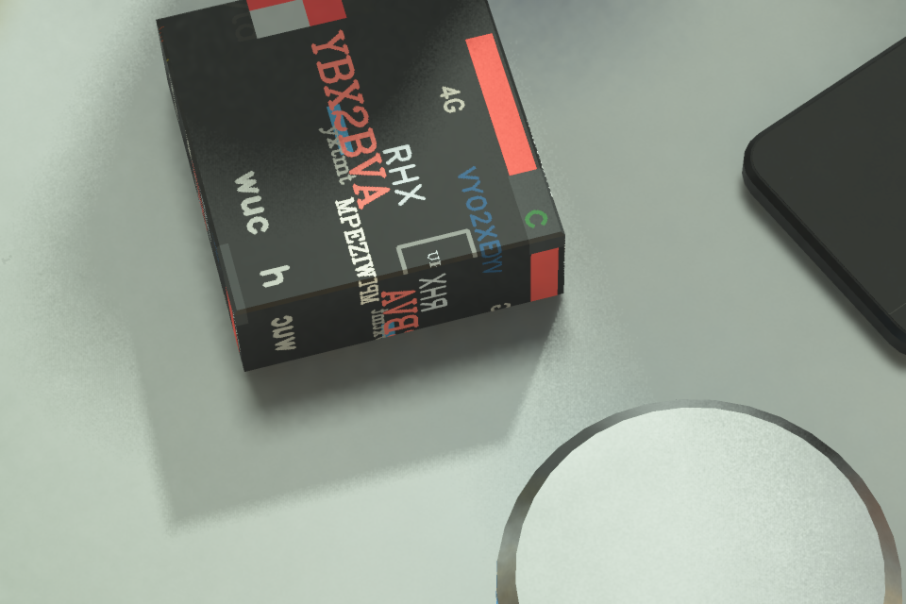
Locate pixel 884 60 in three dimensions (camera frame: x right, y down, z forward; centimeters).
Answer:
(10.3, -5.8, 70.8)

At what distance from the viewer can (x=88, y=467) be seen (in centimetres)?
66.9

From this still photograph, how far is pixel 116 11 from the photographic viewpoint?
72.9 centimetres

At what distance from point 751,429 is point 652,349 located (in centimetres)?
5.5

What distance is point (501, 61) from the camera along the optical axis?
68.5 cm

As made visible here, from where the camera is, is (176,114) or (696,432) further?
(176,114)

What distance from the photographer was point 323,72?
685mm

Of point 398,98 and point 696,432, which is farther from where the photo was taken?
point 398,98

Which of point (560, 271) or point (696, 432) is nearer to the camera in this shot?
point (696, 432)

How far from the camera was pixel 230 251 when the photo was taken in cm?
66.2

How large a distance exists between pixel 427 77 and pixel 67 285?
3.83 inches

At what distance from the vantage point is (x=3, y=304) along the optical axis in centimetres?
69.0

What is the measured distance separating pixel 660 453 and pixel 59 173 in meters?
0.170

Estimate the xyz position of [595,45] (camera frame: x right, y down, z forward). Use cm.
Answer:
(3.5, -6.3, 72.1)

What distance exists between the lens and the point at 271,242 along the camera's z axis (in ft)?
2.176

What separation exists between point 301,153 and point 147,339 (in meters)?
0.057

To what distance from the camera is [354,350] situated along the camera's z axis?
2.238 ft
